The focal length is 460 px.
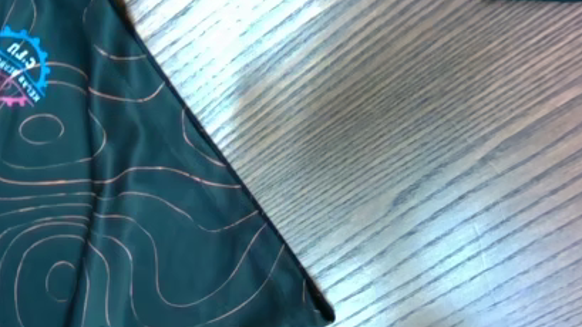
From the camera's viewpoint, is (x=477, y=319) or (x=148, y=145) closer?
(x=148, y=145)

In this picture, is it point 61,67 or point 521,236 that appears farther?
point 521,236

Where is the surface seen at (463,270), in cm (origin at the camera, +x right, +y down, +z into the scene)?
(9.0, 5.7, 25.3)

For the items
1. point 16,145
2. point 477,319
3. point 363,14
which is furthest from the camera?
point 477,319

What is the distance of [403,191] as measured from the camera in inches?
9.46

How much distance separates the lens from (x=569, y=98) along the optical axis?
0.23 metres

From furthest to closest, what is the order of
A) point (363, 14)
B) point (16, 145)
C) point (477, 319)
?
point (477, 319) → point (16, 145) → point (363, 14)

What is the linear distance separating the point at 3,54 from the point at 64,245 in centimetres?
11.0

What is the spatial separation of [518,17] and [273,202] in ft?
0.45

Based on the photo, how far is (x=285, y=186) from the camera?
0.24m

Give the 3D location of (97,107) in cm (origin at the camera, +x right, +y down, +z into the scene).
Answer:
(-9.8, -2.9, 22.6)

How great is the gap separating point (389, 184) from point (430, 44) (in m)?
0.07

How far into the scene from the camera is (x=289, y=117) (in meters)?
0.23

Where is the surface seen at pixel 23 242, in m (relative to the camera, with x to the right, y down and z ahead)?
(-0.160, 0.047, 0.256)

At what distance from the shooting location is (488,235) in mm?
246

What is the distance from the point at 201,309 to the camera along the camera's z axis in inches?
10.40

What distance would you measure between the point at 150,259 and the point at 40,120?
0.318 ft

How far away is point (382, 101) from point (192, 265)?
5.28 inches

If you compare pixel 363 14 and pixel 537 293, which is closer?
pixel 363 14

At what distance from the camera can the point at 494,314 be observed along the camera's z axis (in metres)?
0.26

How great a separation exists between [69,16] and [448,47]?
0.581 feet

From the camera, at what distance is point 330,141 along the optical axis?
23.4 centimetres

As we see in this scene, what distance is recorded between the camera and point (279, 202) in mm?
244
